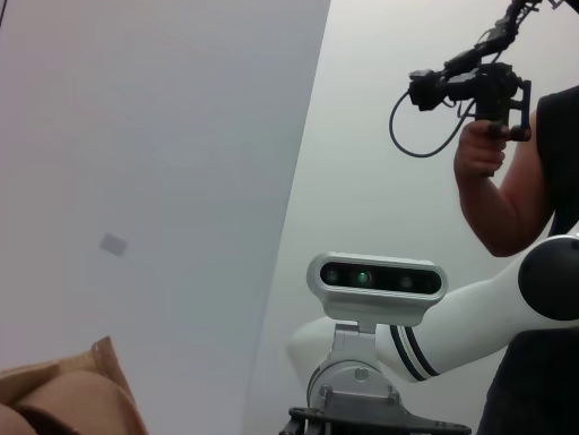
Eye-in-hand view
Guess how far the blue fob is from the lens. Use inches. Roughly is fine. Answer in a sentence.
I can't answer that: there isn't a blue fob in the photo.
